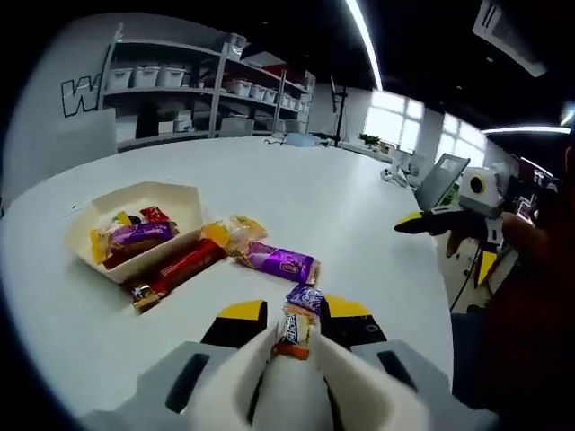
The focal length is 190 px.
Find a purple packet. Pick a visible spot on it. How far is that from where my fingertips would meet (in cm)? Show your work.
Where the fingertips would meet: at (288, 289), depth ≈ 12.4 cm
Purple packet: at (290, 265), depth ≈ 17.7 cm
Forward = object depth − fingertip depth = 17.7 − 12.4 = 5.3 cm
Right of the fingertips ≈ 0.1 cm
Down from the fingertips ≈ -0.4 cm
Distance = √(forward² + right² + down²) = √(5.3² + 0.1² + (-0.4)²) = 5.3 cm
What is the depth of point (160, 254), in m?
0.138
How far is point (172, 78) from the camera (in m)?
1.337
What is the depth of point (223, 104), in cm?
261.9
